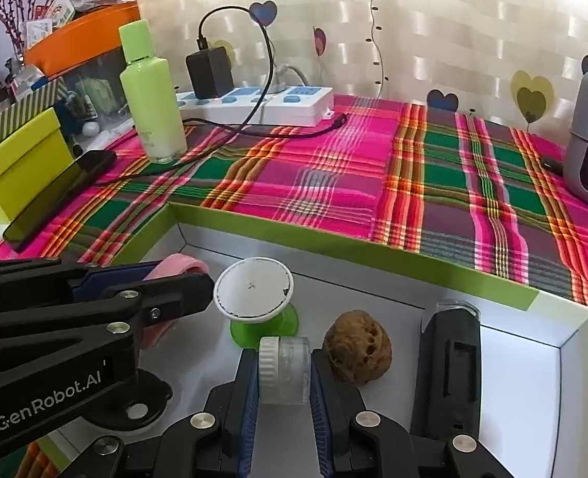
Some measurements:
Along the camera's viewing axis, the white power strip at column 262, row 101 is 33.3 centimeters out.
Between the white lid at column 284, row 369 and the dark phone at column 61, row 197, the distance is 31.1 centimeters.
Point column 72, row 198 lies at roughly 27.9 centimeters from the camera.
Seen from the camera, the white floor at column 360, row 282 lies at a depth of 15.4 centimeters.
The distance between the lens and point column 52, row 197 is 28.0 centimeters.
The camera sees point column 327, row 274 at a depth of 16.0 centimeters.
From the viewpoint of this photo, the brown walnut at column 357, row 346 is 11.2 centimeters away.
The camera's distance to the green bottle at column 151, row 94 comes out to 25.7 centimeters.
